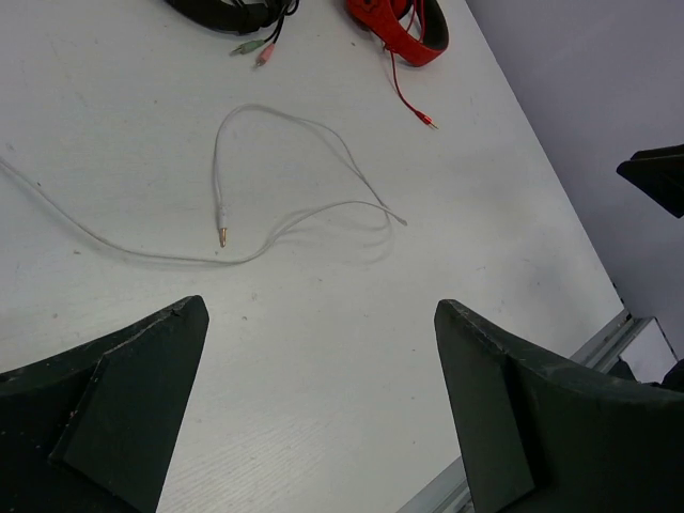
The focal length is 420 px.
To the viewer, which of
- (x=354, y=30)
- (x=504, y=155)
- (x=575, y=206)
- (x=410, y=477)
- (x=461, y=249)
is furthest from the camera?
(x=575, y=206)

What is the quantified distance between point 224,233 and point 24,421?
27.7cm

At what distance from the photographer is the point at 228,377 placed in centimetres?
29.8

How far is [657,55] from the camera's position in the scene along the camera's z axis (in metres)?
0.665

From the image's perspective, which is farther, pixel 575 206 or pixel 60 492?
pixel 575 206

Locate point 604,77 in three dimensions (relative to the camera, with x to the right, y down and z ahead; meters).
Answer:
(0.470, -0.318, 0.721)

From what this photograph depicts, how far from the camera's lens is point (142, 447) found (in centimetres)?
10.5

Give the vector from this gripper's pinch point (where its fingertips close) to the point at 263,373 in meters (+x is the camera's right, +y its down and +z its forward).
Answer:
(-0.047, 0.068, 0.165)

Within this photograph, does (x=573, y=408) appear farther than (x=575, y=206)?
No

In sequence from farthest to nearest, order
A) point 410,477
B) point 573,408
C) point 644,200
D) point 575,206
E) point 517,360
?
point 575,206 > point 644,200 > point 410,477 > point 517,360 > point 573,408

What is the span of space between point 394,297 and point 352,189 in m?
0.120

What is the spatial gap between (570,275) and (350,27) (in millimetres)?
483

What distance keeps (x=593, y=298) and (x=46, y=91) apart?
736mm

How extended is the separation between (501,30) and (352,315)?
75.0 centimetres

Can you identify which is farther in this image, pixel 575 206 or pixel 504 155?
pixel 575 206

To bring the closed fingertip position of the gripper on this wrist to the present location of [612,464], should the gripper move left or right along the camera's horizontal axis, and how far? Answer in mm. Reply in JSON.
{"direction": "right", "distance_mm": 45}

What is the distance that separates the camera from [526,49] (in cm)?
80.4

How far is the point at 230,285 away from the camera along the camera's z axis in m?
0.324

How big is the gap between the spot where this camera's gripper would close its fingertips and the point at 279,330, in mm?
192

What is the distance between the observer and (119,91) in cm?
32.9

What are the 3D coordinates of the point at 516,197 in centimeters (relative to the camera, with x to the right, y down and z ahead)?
(27.7, -9.6, 63.3)

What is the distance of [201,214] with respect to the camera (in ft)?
1.088

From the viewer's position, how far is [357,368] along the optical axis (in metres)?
0.362

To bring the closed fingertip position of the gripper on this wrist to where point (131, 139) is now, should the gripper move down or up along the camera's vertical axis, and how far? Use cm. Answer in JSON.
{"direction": "up", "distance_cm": 11.0}

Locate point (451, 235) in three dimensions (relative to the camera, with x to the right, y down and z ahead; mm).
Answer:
(142, -30, 506)

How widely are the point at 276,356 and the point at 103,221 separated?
0.157 meters

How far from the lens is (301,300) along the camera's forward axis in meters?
0.356
